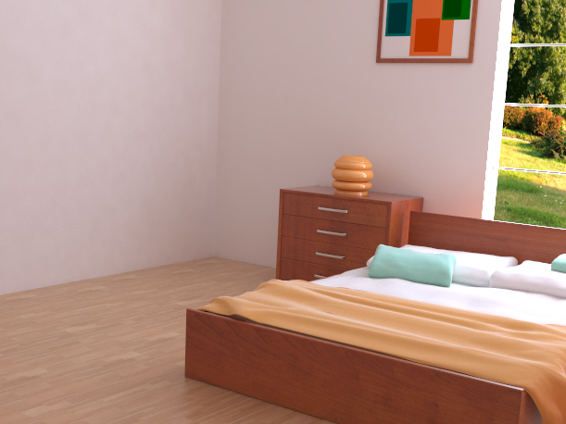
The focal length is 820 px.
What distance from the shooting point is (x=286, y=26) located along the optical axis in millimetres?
5682

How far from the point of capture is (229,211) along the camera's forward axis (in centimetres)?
611

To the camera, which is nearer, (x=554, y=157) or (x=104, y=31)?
(x=104, y=31)

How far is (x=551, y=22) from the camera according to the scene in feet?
21.7

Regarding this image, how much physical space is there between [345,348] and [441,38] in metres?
2.68

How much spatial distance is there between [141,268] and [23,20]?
182cm

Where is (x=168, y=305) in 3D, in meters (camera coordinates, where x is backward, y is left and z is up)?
(-4.65, 0.66, -0.53)

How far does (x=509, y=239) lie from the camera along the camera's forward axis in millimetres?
4605

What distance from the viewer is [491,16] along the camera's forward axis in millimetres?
4846

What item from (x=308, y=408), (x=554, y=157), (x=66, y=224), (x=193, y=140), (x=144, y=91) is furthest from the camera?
(x=554, y=157)

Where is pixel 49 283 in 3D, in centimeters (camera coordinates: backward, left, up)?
(-498, 143, -44)

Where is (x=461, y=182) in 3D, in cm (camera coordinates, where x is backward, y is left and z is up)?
(-502, -108, 17)

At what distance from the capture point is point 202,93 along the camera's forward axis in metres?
5.93

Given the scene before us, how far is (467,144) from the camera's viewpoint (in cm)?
498

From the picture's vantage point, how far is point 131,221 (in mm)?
5488

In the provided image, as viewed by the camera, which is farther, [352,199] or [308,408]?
[352,199]

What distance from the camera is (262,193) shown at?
19.4 feet

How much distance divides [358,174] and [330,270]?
24.5 inches

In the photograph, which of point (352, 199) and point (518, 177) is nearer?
point (352, 199)

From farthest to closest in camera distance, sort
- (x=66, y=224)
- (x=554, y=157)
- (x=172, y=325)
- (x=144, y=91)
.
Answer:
(x=554, y=157) → (x=144, y=91) → (x=66, y=224) → (x=172, y=325)

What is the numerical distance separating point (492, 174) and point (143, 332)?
233 centimetres

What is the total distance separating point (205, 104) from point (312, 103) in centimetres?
84

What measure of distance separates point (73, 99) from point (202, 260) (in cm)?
162
